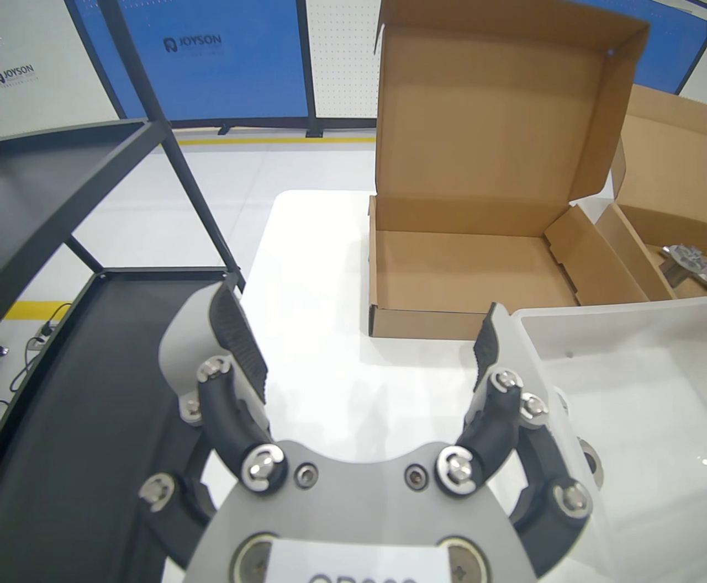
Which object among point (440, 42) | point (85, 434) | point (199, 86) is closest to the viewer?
point (440, 42)

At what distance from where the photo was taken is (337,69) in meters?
1.52

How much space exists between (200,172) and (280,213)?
5.044 ft

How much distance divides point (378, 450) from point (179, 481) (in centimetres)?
21.5

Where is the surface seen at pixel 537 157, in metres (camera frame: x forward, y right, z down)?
(0.363, 0.268, -0.195)

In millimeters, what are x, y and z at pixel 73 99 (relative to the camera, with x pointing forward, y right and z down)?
(1506, -1780, -1258)

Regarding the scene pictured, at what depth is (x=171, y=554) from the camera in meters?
0.06

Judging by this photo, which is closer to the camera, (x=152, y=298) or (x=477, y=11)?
(x=477, y=11)

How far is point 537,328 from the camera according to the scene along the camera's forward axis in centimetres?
25.3

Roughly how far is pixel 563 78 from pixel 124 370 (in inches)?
33.92

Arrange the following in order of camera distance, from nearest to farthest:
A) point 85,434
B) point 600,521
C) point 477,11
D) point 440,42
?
point 600,521 → point 477,11 → point 440,42 → point 85,434

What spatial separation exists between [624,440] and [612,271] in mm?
204

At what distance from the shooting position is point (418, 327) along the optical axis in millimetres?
299

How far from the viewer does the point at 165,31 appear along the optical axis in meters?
1.32

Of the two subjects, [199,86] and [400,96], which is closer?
[400,96]

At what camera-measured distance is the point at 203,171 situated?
1.63 m

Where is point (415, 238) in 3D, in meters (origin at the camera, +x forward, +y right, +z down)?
(0.428, 0.106, -0.090)

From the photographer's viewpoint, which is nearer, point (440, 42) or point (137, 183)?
point (440, 42)

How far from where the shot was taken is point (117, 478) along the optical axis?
375mm

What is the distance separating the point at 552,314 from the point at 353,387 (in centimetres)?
20.7

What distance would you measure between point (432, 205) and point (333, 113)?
1674mm

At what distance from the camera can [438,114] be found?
34.1cm

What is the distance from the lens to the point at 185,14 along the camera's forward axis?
1269 millimetres
